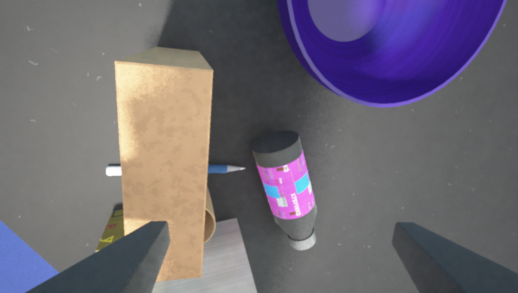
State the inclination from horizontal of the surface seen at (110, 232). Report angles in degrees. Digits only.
90

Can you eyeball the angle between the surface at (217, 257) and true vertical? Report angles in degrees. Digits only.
0

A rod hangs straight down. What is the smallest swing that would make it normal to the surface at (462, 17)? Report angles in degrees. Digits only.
76

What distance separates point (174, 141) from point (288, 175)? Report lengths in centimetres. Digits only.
15.7

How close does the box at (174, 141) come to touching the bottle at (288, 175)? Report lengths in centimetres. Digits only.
5.1

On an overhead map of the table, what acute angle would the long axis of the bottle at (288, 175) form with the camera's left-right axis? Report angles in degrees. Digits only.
74

